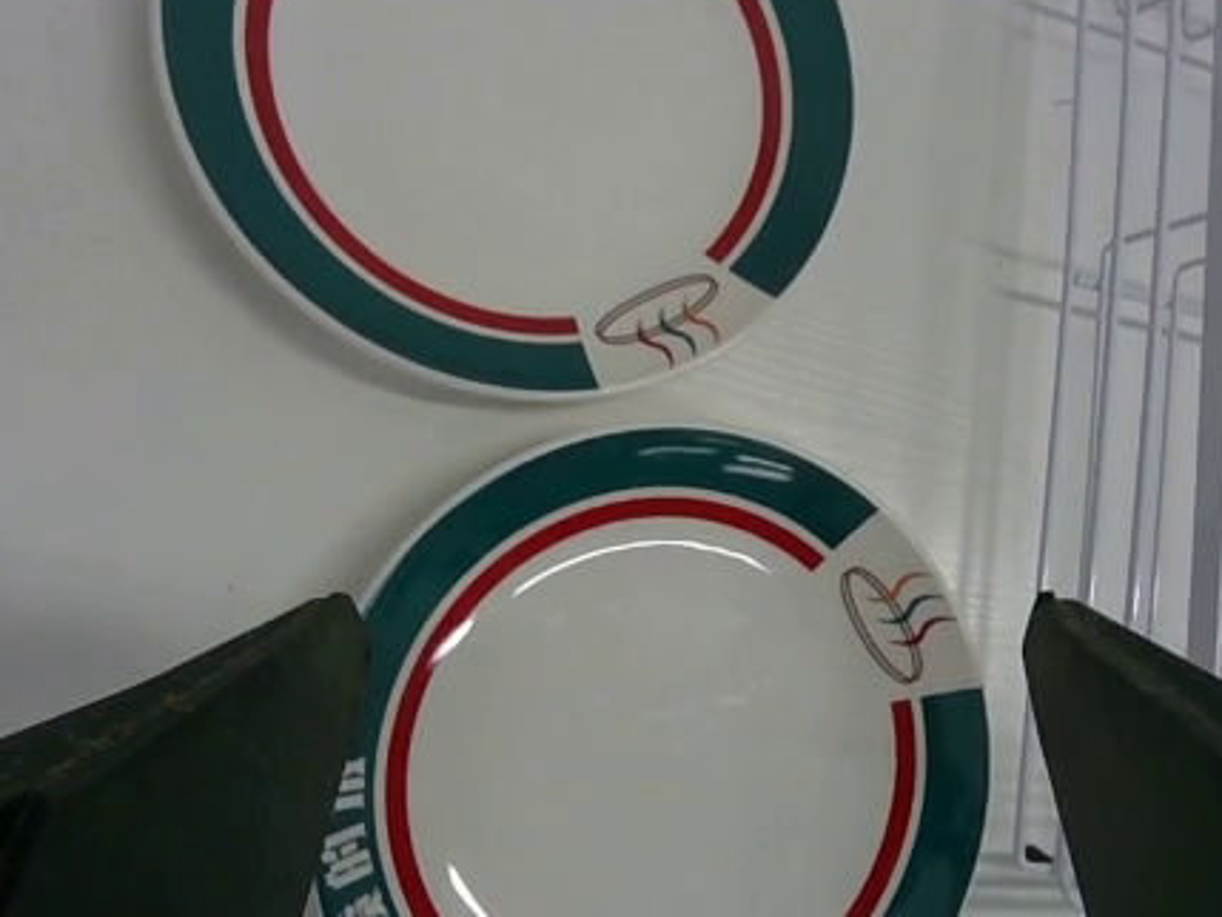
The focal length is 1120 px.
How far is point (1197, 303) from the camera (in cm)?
42.1
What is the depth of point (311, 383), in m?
0.306
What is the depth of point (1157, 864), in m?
0.107
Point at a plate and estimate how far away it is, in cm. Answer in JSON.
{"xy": [505, 64], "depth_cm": 33.2}
